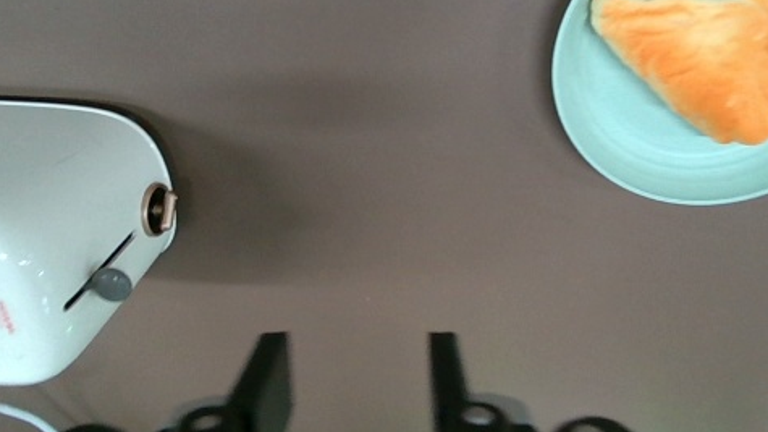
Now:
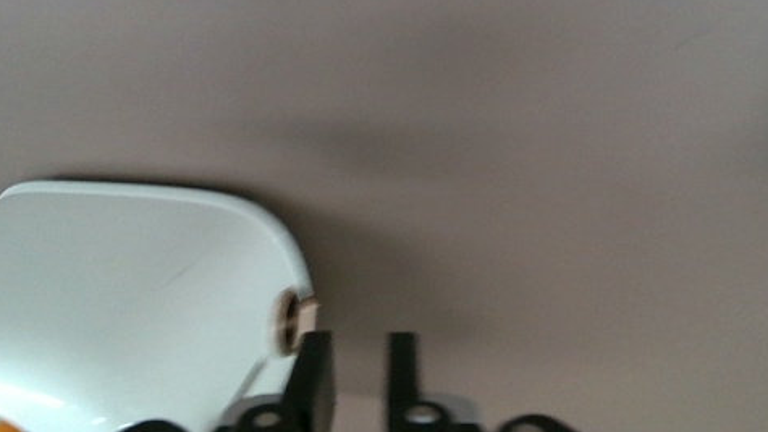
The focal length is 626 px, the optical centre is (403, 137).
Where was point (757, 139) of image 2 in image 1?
[499, 67]
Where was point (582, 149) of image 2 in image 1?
[382, 73]
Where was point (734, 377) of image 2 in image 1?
[497, 249]
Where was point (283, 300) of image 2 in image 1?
[151, 189]
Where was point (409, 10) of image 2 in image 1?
out of view
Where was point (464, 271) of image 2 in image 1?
[300, 171]
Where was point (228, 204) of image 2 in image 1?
[108, 115]
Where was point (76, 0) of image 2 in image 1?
out of view
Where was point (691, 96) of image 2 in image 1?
[454, 34]
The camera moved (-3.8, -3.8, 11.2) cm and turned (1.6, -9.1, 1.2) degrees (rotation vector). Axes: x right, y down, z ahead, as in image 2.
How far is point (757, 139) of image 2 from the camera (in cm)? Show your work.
Match in image 1: (499, 67)
Lens distortion: small
Corrected for the turn = (499, 67) rotated by (-1.6, 9.1, -1.2) degrees = (602, 79)
Parallax in x = 602 - 757 = -155 px
Pixels from centre = 602 - 403 = 199 px
Depth = (focal length × move right - pixels from centre × move ahead) / parallax = (626 × (-3.8) - 199 × 11.2) / (-155) = (-2378.8 - 2228.8) / (-155) = -4607.6 / (-155) = 29.7 cm
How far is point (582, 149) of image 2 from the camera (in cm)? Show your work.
Match in image 1: (382, 73)
Lens distortion: small
Corrected for the turn = (382, 73) rotated by (-1.6, 9.1, -1.2) degrees = (481, 90)
Parallax in x = 481 - 582 = -101 px
Pixels from centre = 481 - 403 = 78 px
Depth = (focal length × move right - pixels from centre × move ahead) / parallax = (626 × (-3.8) - 78 × 11.2) / (-101) = (-2378.8 - 873.6) / (-101) = -3252.4 / (-101) = 32.2 cm
